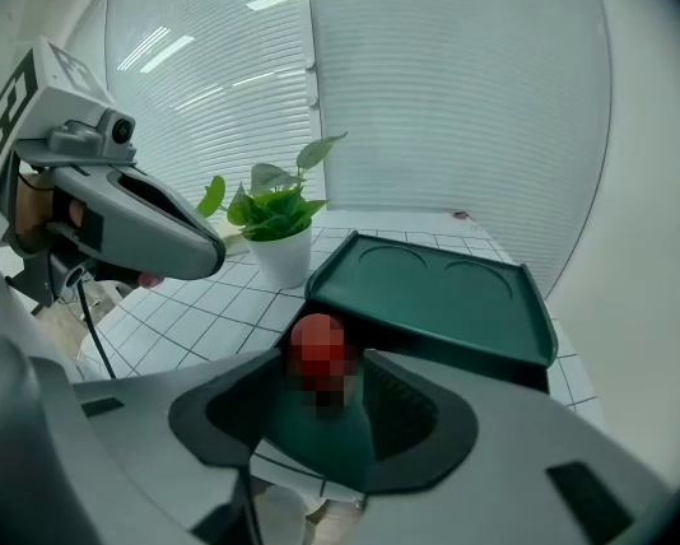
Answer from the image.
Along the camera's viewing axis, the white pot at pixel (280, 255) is 25.9cm out.
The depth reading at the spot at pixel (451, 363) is 15.7cm.
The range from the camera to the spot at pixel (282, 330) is 24.6cm.
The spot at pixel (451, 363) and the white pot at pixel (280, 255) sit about 23.6cm from each other.
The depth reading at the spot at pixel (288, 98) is 42.1cm.
